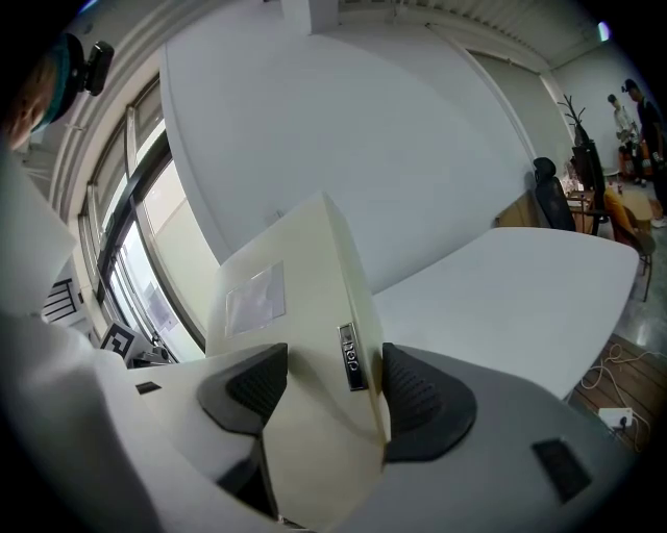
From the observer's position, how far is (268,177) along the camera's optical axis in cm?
62.0

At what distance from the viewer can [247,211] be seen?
65.3 cm

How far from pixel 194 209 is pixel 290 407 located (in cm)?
94.7

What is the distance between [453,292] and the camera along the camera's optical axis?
38.1cm

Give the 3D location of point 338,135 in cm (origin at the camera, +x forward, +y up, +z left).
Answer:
(58.1, 57.8, -2.0)

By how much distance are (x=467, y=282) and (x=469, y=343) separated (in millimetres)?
210

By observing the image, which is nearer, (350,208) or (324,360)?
(324,360)

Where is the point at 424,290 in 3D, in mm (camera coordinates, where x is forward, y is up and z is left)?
(474, -82, -300)

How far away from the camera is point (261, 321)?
115mm

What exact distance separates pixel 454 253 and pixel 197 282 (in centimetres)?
166.2

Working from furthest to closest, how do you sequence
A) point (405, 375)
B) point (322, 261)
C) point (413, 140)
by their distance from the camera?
point (413, 140) → point (322, 261) → point (405, 375)

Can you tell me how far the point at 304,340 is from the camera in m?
0.096

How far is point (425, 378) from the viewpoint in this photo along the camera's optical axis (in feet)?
0.172

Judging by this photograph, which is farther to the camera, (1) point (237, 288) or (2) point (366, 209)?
(2) point (366, 209)

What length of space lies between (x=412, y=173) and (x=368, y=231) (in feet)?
1.129

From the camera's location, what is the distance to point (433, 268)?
1.840ft

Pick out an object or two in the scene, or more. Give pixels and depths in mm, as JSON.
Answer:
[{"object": "folder", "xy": [292, 313], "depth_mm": 106}]

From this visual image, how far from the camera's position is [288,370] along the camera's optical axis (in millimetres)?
94
